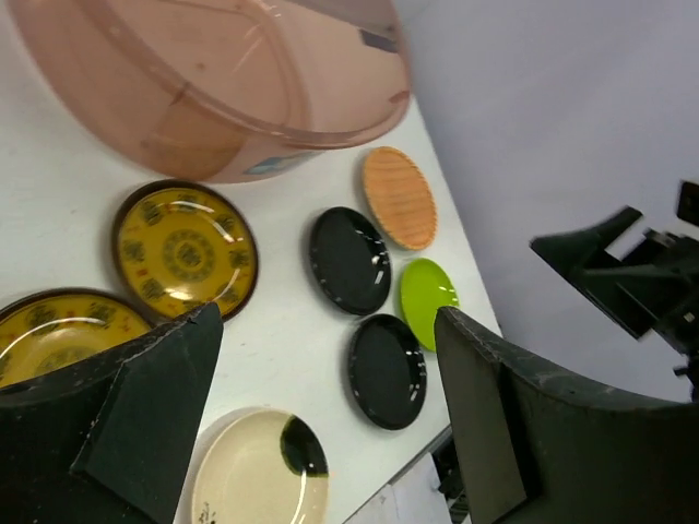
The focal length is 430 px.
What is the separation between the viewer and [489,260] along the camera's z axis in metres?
0.891

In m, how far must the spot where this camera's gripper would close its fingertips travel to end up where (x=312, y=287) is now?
0.392

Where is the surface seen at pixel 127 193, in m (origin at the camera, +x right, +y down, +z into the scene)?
(-0.205, -0.070, 0.409)

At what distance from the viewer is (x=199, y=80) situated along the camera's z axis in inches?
19.93

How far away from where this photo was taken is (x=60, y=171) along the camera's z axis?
0.373 metres

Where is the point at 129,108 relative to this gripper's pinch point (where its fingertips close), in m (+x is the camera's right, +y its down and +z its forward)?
(-0.161, -0.141, 0.185)

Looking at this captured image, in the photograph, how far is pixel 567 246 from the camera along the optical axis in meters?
0.446

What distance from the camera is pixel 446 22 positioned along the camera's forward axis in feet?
2.789

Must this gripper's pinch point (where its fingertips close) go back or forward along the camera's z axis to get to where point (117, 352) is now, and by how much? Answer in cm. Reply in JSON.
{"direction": "back", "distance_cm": 5.2}

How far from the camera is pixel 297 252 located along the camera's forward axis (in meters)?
0.539

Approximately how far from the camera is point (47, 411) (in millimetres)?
64

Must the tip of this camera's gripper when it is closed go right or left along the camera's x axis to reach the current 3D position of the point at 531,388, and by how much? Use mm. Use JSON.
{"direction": "right", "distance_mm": 39}

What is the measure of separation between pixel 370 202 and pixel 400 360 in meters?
0.233

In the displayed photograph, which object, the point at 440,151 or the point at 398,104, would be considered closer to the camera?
the point at 398,104

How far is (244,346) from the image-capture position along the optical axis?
1.478 ft

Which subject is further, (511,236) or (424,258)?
(511,236)

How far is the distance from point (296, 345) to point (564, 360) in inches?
23.88

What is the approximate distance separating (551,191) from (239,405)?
0.670m

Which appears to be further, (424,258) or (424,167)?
(424,167)

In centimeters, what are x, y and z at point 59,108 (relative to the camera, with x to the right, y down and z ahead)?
(-25.8, -14.5, 38.9)

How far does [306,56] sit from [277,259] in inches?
13.40

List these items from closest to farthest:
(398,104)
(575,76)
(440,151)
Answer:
(398,104) → (575,76) → (440,151)

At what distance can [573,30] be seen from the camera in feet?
2.352

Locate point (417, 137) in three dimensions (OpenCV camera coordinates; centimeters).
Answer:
(14.9, -25.1, 83.3)

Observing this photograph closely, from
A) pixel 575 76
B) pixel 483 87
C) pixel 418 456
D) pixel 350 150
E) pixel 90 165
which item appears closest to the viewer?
pixel 90 165

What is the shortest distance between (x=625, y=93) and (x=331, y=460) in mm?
720

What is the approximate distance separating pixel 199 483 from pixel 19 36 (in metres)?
0.429
